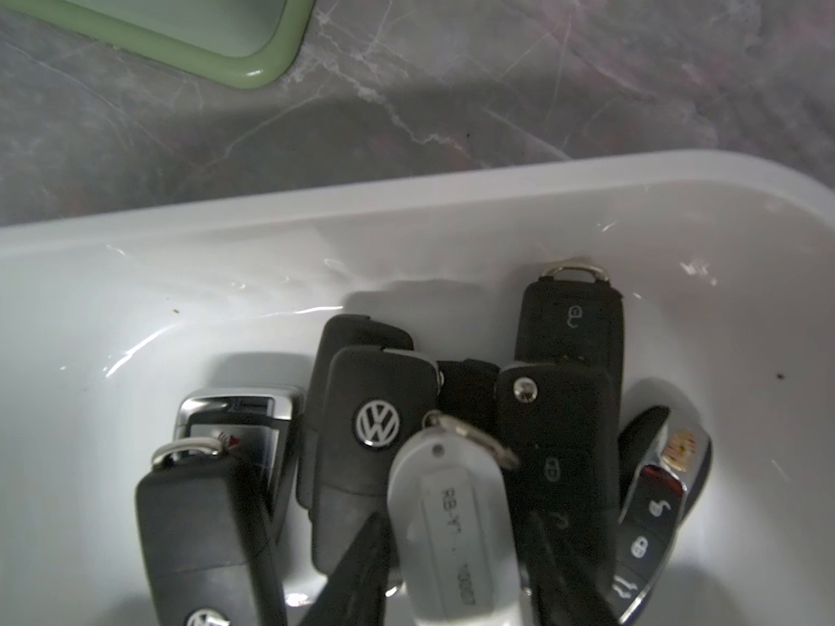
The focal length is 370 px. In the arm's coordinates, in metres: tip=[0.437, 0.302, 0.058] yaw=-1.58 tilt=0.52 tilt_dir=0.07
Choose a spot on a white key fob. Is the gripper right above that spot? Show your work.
White key fob: at (451, 526)
Spot straight below the gripper: (448, 534)
Offset right in the image ≈ 0.001 m
Offset up in the image ≈ 0.008 m
Image right, in the arm's axes = (cos(yaw), sin(yaw)) = (cos(-1.58), sin(-1.58)) = (-0.009, -1.000)
Image up, in the arm's axes = (-sin(yaw), cos(yaw)) = (1.000, -0.009)
Move = offset right * image right + offset up * image up = 0.001 * (-0.009, -1.000) + 0.008 * (1.000, -0.009) = (0.008, -0.001) m
New position = tip + move = (0.437, 0.302) + (0.008, -0.001) = (0.445, 0.301) m
Length of the move = sqrt(0.008^2 + (-0.001)^2) = 0.008 m
Lined up (within 0.02 m)? 0.008 < 0.02, so yes
